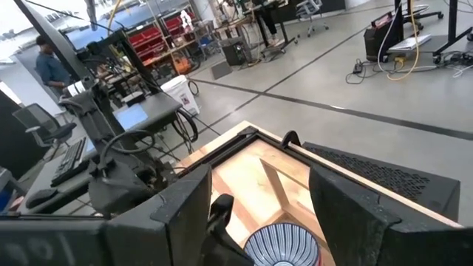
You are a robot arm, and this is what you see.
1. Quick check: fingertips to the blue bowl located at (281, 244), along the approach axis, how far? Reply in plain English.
It's 22.5 centimeters.
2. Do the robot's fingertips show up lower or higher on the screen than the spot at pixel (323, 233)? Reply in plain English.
The robot's fingertips are higher in the photo.
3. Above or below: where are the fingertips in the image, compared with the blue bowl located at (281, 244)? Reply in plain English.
The fingertips appear above the blue bowl located at (281, 244) in the image.
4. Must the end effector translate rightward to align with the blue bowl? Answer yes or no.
yes
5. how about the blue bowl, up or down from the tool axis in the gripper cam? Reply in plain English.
In the picture, down.
